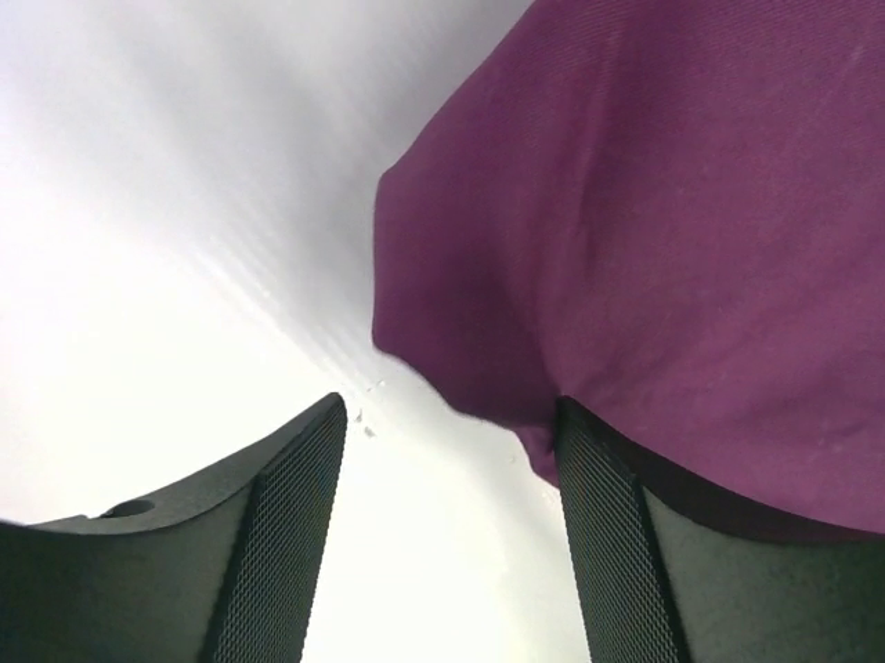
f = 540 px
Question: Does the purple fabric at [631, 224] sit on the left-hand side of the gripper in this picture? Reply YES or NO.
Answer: NO.

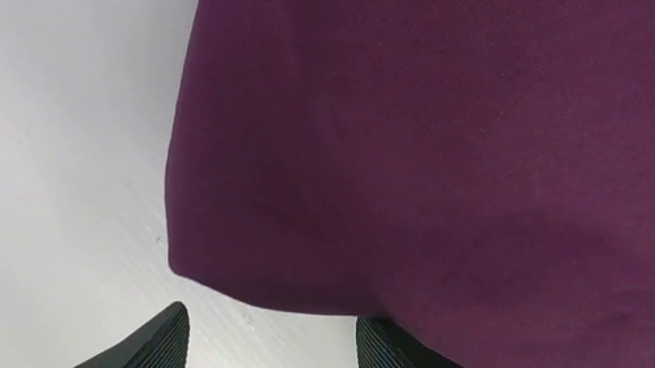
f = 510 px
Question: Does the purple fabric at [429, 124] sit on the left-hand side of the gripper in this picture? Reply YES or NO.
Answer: NO.

